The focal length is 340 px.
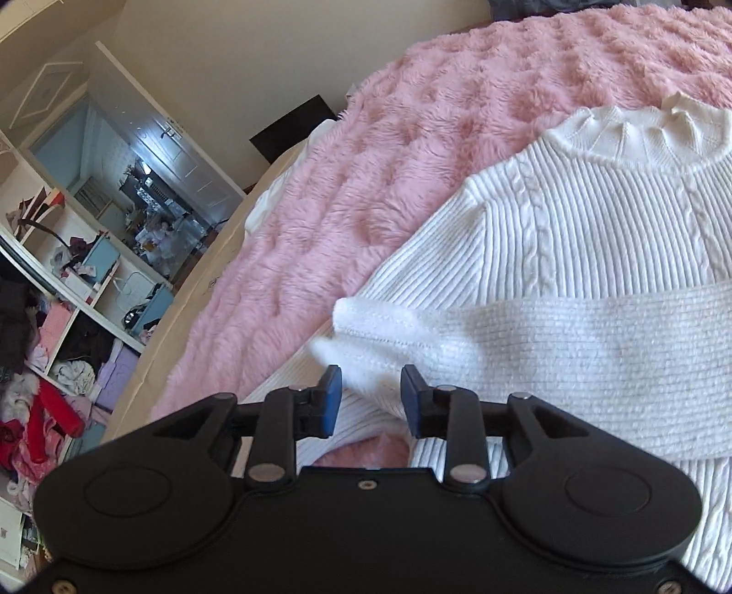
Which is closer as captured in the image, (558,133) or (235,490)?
(235,490)

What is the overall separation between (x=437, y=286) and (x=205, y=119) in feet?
8.566

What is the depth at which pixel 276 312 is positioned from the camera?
0.308 m

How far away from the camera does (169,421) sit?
0.073m

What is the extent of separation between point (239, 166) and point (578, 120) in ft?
8.852

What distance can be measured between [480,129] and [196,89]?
7.918ft

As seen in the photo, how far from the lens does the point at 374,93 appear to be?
1.699 feet

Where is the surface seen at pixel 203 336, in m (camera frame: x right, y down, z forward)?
(-0.202, 0.051, 0.385)

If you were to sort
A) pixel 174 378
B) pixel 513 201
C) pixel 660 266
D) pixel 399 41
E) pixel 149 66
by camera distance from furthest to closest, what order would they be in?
1. pixel 149 66
2. pixel 399 41
3. pixel 174 378
4. pixel 513 201
5. pixel 660 266

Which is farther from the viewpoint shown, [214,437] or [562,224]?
[562,224]

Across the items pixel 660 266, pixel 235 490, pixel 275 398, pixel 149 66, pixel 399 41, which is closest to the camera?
pixel 235 490

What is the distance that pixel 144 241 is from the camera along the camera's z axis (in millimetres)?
4391

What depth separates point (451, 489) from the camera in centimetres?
5.3

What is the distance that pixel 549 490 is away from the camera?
4.7 centimetres

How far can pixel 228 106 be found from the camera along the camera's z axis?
6.376 ft

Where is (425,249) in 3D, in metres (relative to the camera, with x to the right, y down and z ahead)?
(0.042, -0.034, 0.245)

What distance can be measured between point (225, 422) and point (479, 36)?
2.403 ft

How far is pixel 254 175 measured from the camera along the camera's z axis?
2497 mm

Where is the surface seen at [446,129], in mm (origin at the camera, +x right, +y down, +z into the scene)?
(87, -182, 335)

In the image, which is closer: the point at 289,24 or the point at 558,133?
the point at 558,133

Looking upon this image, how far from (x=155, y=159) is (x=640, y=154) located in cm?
336.2

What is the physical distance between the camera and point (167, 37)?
150.1cm

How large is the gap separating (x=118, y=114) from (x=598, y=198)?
10.991ft
